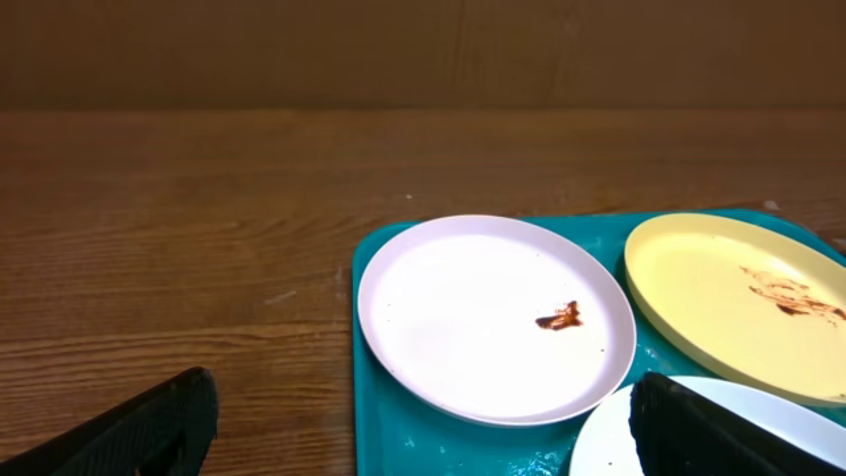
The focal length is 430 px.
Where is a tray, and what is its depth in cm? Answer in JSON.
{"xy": [415, 442], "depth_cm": 23.8}
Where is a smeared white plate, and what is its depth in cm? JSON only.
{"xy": [473, 273], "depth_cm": 33.9}
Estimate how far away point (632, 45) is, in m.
0.590
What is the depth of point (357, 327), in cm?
27.8
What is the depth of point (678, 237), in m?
0.382
